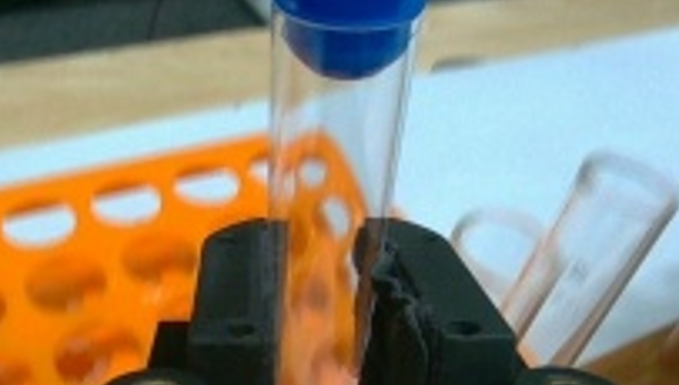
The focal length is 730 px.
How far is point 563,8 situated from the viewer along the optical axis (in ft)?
1.668

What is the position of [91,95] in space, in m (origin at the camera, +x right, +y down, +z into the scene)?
(-0.118, -0.046, 0.341)

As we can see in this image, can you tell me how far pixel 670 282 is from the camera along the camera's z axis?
0.271 metres

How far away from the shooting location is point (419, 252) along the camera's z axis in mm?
95

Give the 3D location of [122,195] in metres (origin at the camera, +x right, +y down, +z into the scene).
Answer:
(-0.058, 0.001, 0.190)

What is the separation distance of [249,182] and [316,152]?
134 millimetres

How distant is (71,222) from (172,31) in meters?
1.588

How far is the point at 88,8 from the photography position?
1.710m

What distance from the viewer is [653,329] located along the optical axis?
0.250 meters

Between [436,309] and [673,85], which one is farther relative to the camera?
[673,85]

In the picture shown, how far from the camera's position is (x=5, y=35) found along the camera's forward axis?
5.104 feet

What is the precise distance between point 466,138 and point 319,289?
0.258 metres

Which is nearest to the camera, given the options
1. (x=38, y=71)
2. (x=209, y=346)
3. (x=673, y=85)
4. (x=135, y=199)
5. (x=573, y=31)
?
(x=209, y=346)

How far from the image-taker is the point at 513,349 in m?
0.077

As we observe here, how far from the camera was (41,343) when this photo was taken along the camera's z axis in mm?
143

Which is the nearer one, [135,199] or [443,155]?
[135,199]

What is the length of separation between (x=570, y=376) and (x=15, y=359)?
0.358ft

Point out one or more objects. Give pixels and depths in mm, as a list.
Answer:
- blue-capped tube [339, 108]: 62 mm
